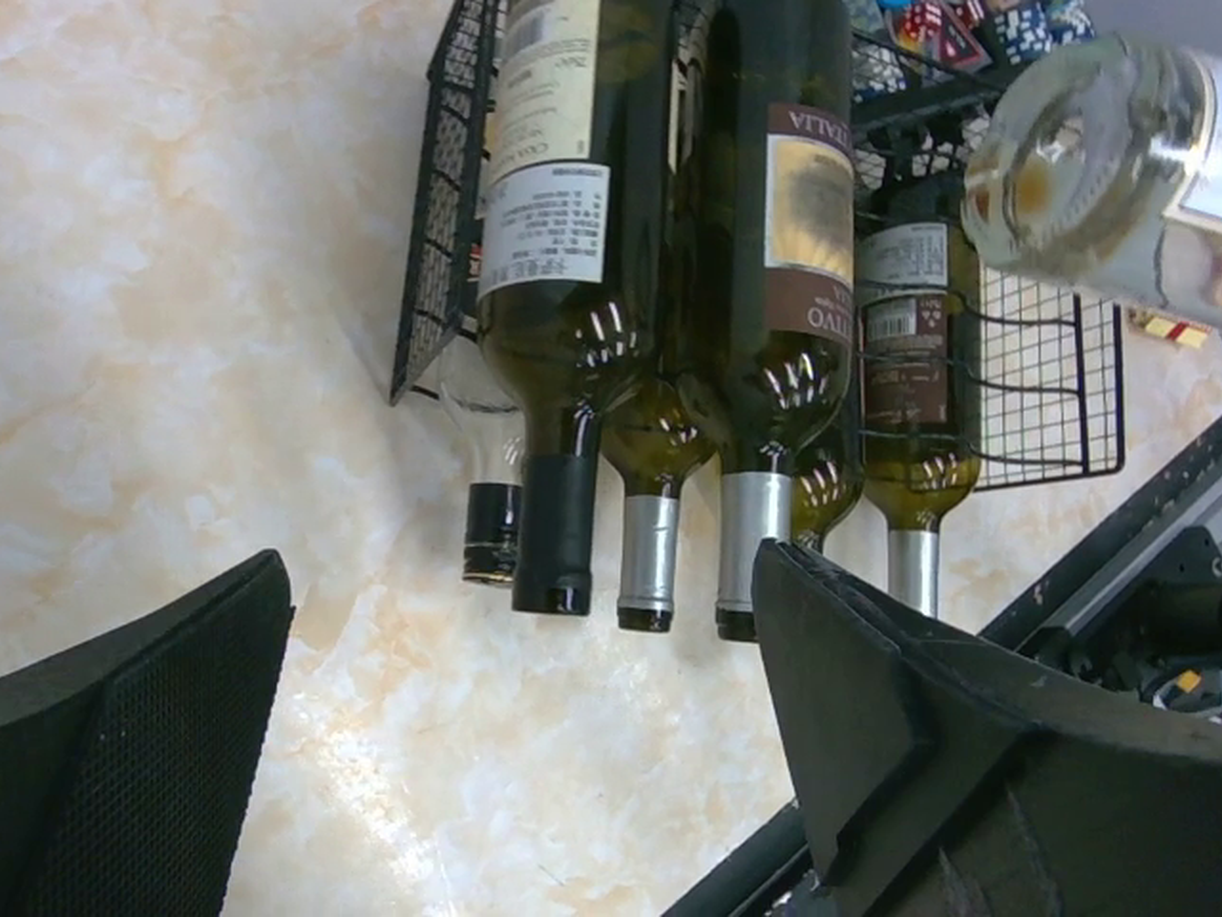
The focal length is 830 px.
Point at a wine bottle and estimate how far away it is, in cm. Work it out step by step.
Pixel: (581, 90)
Edge pixels: (481, 296), (656, 311)
Size in pixels = √((656 − 481)² + (311 − 296)²) = 176 px
True size ≈ 6.5 cm
Depth = focal length × true size / size in pixels = 830 × 6.5 / 176 = 30.7 cm
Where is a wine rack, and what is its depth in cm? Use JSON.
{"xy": [1043, 377], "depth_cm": 63.1}
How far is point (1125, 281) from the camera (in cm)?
30.2
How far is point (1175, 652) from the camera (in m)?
0.600
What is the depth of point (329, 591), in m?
0.423
